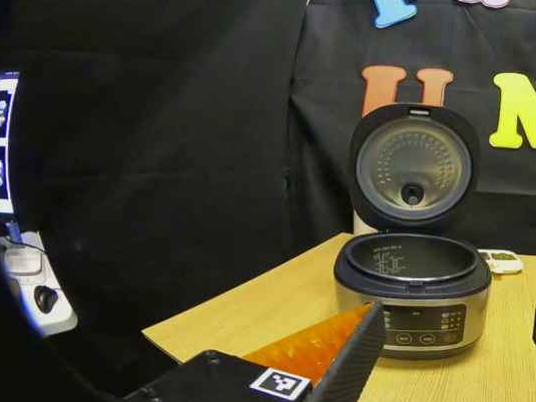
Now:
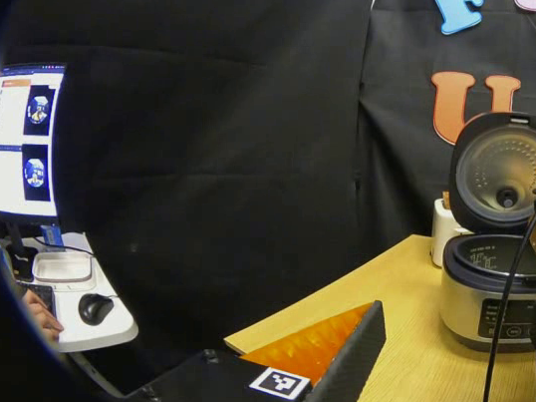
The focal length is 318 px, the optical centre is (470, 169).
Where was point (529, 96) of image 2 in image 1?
[461, 89]
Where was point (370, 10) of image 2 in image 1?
[306, 5]
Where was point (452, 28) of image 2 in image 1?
[386, 21]
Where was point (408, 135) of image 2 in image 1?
[337, 130]
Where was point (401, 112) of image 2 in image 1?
[330, 107]
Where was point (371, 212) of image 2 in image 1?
[302, 210]
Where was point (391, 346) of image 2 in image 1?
hidden
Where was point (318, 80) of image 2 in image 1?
[248, 76]
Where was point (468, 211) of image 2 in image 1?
[371, 208]
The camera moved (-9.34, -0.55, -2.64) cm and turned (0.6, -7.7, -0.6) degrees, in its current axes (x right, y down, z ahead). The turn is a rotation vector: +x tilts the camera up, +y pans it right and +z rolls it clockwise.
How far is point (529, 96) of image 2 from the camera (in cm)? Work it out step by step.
Same point in image 1: (461, 89)
Lens distortion: too large to triangulate
Depth by eye ≈ 103.3 cm
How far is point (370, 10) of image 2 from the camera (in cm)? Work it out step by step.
Same point in image 1: (306, 5)
Lens distortion: too large to triangulate
Depth by eye ≈ 103.0 cm
